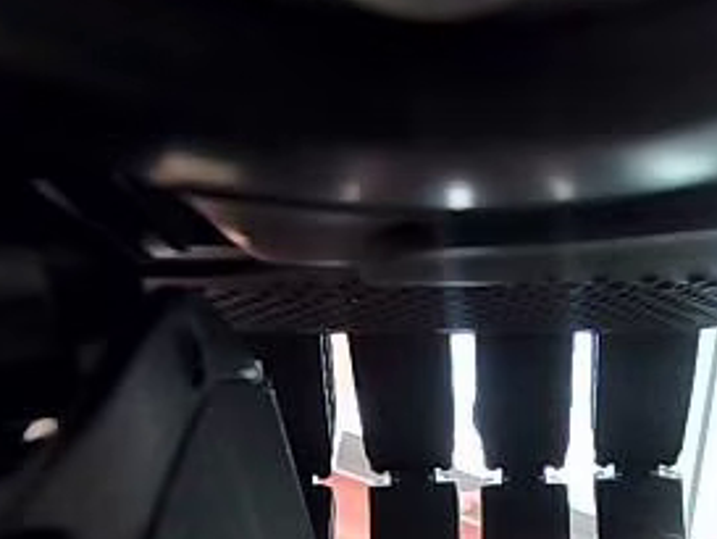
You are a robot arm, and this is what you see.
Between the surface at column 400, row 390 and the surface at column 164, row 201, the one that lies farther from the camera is the surface at column 400, row 390.
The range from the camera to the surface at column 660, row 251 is 3 inches.
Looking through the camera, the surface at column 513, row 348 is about 5 inches away.
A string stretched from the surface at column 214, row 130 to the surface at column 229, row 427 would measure 1 inch.
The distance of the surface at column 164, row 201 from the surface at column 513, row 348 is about 3 inches.
